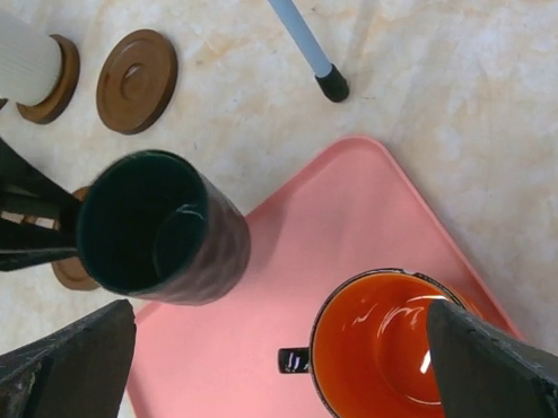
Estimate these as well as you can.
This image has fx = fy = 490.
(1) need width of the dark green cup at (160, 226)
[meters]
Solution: 0.110 m
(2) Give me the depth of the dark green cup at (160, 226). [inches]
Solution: 13.9 in
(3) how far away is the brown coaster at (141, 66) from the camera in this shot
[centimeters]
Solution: 49.8 cm
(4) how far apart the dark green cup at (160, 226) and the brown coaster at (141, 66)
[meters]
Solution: 0.232 m
